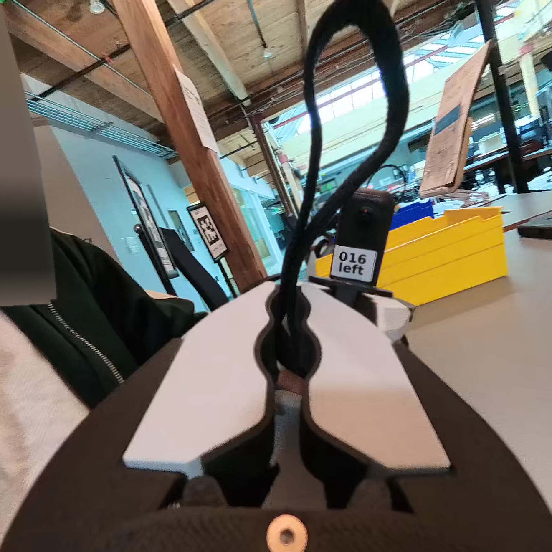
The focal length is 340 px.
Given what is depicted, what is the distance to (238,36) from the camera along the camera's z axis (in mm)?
4687

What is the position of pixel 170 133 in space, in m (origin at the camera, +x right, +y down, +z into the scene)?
(-0.581, -0.786, 1.989)

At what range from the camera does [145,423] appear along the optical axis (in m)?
0.07

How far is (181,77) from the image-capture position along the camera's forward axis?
1.97 meters

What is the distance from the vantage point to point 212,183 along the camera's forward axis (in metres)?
1.98

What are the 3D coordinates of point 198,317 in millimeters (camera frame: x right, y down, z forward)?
(-114, 63, 499)

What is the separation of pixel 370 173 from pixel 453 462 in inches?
3.23

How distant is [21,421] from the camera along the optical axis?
0.823 ft

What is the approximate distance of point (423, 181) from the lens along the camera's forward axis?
4.592 feet

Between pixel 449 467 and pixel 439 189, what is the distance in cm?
132.8

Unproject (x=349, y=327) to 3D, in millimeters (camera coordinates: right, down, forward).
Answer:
(23, 16, 101)

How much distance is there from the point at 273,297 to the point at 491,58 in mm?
1787

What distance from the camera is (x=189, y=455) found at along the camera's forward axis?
6.4cm

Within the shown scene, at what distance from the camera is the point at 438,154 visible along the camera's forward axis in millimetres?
1295

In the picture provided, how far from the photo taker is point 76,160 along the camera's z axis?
4057 millimetres

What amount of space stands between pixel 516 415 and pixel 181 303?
1.380ft

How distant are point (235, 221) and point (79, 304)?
1.68 meters
